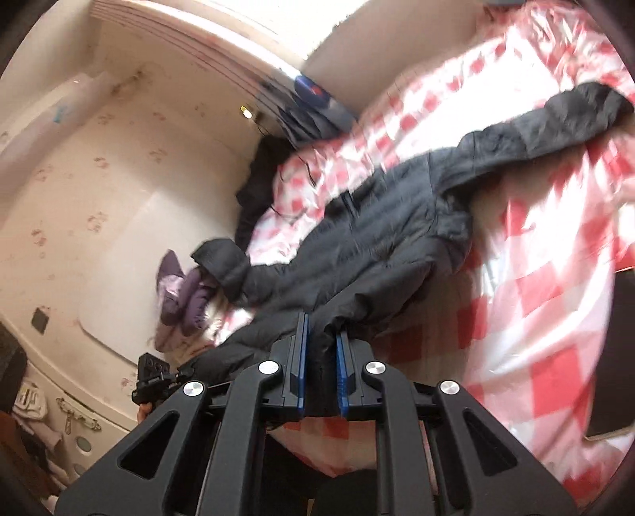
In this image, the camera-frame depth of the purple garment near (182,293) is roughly 687 mm.
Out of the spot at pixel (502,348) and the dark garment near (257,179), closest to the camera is the spot at pixel (502,348).
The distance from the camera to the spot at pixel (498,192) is 263 mm.
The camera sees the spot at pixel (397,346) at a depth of 317 mm.
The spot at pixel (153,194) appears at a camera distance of 1073 mm.
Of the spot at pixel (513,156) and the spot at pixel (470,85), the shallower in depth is the spot at pixel (513,156).
